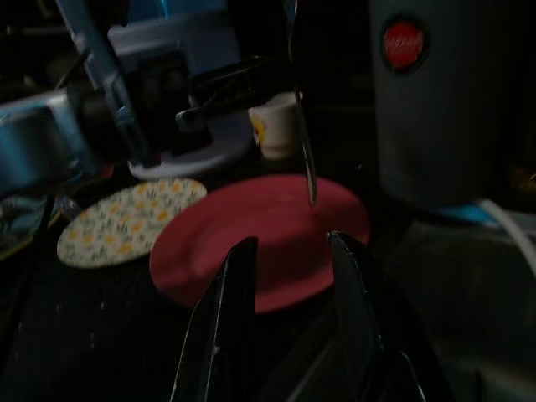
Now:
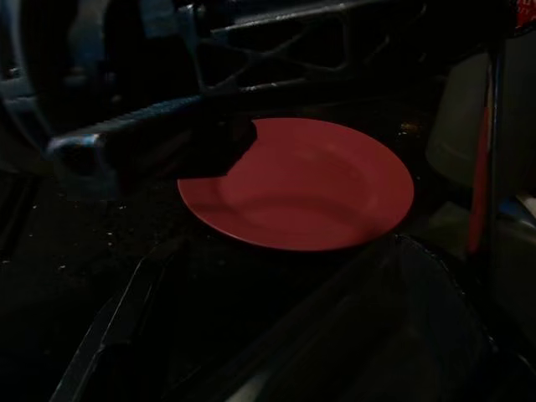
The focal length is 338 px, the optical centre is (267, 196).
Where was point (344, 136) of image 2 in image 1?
[297, 187]
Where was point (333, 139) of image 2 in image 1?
[287, 192]
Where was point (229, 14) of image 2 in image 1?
moved
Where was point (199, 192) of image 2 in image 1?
[167, 274]
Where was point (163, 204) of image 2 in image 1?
[136, 294]
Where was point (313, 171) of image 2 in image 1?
[273, 226]
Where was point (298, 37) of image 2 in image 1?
moved
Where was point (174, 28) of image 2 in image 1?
moved
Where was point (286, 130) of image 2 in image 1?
[243, 194]
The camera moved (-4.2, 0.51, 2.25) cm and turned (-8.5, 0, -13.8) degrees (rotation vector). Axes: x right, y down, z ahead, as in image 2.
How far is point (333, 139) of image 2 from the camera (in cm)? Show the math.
Match in image 1: (287, 192)
Lens distortion: small
With the camera's turn undone = (287, 192) rotated by (8.5, 0, 13.8) degrees = (294, 147)
Parallax in x = 294 - 333 = -39 px
Pixels from centre = 294 - 267 = 27 px
Depth = (focal length × move right - pixels from centre × move ahead) / parallax = (338 × (-4.2) - 27 × 2.25) / (-39) = (-1419.6 - 60.75) / (-39) = -1480.35 / (-39) = 38.0 cm
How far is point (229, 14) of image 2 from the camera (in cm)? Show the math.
Match in image 1: it moved, so can't triangulate
Depth by eye ≈ 7.1 cm
